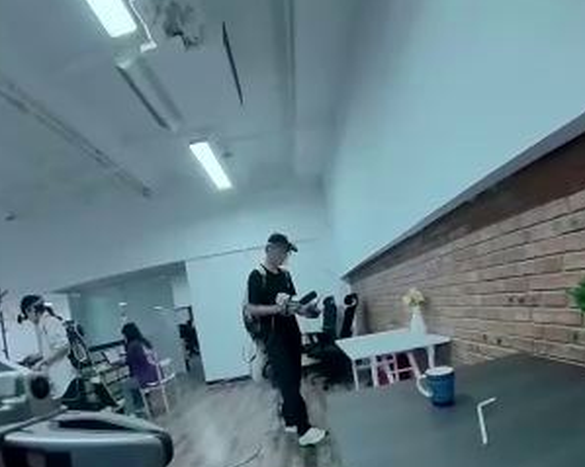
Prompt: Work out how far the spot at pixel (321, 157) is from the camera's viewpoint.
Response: 455 centimeters

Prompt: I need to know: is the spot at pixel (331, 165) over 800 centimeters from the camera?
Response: No

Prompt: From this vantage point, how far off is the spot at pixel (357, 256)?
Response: 332 centimeters

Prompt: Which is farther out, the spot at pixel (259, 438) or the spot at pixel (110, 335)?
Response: The spot at pixel (110, 335)

